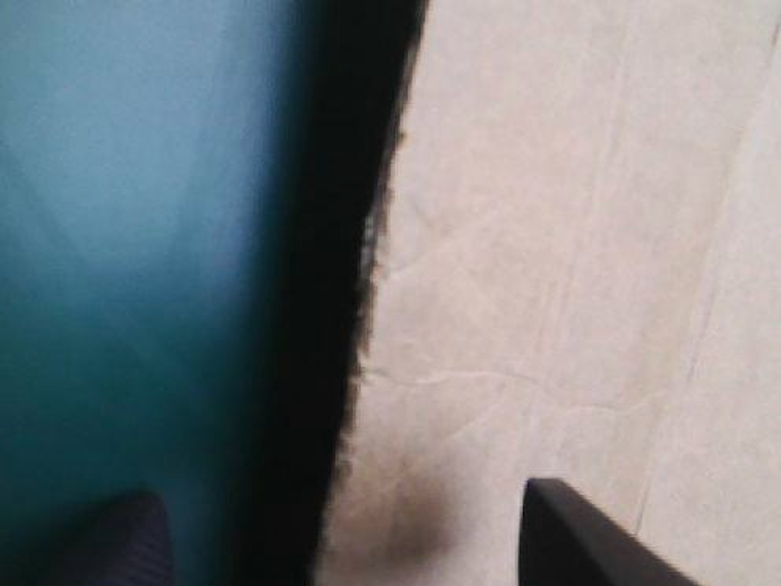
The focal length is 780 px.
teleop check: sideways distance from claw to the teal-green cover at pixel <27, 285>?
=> left by 41 millimetres
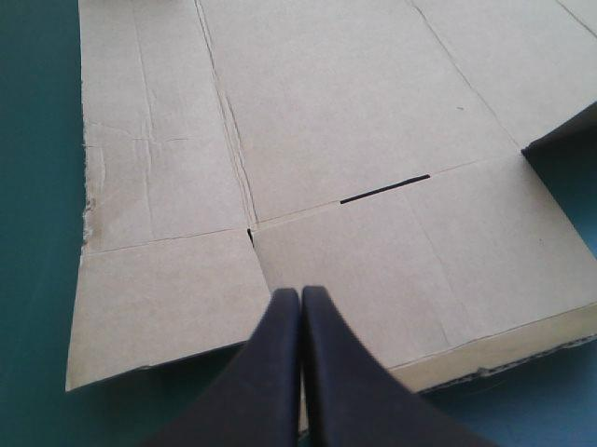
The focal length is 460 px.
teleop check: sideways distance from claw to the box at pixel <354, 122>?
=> right by 43 millimetres
